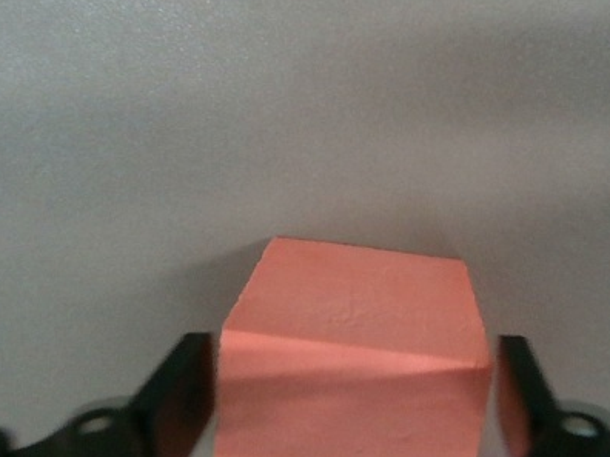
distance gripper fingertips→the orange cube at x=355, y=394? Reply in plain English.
Something like 32 mm.
